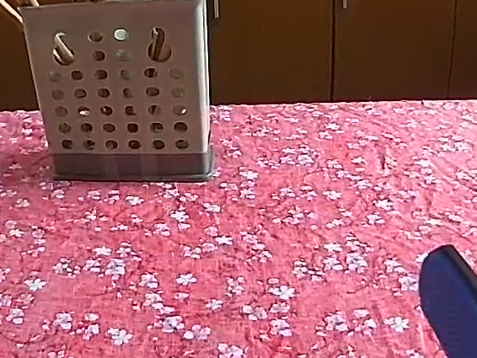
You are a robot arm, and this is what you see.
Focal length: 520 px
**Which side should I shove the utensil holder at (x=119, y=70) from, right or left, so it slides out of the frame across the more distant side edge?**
Left.

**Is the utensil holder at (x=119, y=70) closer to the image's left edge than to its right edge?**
Yes.

